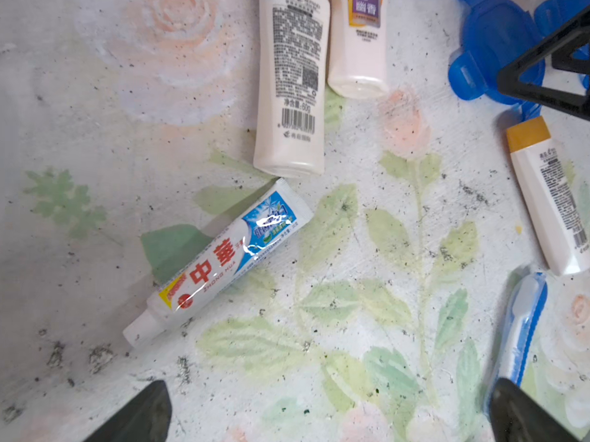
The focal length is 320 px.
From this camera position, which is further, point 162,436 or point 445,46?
point 445,46

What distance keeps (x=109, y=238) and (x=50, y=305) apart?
1.34 inches

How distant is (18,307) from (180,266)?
6.3cm

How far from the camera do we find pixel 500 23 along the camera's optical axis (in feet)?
0.784

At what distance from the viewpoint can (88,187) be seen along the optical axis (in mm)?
165

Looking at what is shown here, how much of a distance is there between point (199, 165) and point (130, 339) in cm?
8.3

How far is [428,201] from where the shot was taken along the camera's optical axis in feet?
0.722

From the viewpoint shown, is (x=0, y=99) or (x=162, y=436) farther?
(x=0, y=99)

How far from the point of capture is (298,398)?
0.180 metres

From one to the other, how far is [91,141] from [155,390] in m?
0.122

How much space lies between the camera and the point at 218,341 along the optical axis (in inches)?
6.79

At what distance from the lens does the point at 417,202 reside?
0.713 ft

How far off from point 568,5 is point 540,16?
3.7cm

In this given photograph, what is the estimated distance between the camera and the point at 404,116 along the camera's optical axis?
22.2 cm

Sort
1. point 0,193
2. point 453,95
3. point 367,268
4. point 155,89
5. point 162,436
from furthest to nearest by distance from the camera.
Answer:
1. point 453,95
2. point 367,268
3. point 155,89
4. point 0,193
5. point 162,436

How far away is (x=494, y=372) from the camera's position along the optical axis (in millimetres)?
216

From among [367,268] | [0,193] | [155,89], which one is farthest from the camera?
[367,268]

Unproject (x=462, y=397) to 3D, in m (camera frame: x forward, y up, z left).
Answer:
(0.210, -0.113, -0.115)

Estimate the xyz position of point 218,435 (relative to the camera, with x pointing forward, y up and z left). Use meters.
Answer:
(0.168, -0.100, 0.037)

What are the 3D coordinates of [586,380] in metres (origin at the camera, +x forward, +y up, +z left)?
(0.247, -0.127, -0.248)

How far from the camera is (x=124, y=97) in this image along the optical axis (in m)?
0.174

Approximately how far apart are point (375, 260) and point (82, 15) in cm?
19.8

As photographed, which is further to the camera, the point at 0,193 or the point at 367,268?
the point at 367,268
